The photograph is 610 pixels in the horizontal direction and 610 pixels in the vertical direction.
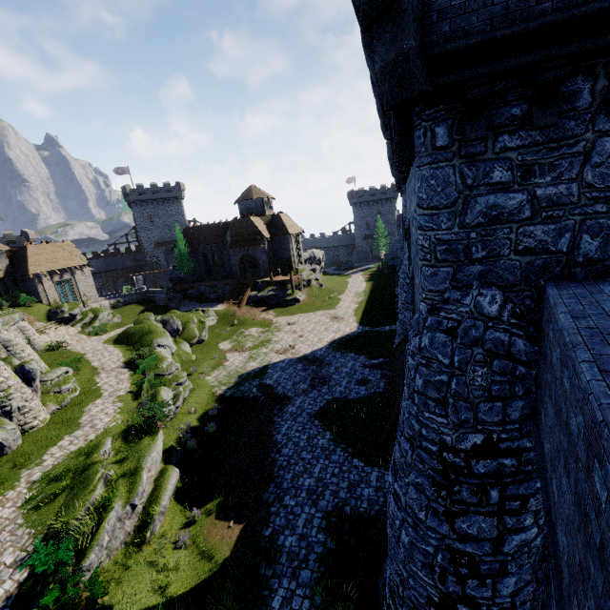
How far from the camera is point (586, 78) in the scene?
4.75 metres

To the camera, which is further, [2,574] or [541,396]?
[2,574]

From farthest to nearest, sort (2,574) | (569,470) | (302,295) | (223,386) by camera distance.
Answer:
(302,295), (223,386), (2,574), (569,470)

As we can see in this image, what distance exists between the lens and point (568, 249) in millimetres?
5461

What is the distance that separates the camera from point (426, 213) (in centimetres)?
602

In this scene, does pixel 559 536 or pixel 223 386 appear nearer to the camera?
pixel 559 536

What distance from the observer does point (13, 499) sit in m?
12.9

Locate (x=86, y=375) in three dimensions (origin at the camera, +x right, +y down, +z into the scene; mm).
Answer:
(-16574, 5308, 23109)

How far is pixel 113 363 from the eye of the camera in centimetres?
2489

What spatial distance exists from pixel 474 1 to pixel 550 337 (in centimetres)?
514

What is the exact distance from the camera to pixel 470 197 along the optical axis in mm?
5652

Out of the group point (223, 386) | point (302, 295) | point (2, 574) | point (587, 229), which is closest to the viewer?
point (587, 229)

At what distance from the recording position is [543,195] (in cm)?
534

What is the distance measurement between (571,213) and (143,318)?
3544 cm

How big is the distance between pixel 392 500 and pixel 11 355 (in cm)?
2334

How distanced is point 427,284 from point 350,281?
48822mm

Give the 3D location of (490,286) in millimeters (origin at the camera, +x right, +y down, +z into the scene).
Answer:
(3630, -364, 5973)

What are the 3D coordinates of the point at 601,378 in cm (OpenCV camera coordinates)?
(262, 65, 270)

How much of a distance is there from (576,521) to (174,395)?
21.3 meters

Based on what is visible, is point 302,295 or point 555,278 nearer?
point 555,278

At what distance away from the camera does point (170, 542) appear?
12.4 metres

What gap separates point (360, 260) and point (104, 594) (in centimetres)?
7254

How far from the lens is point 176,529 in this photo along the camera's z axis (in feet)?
42.8
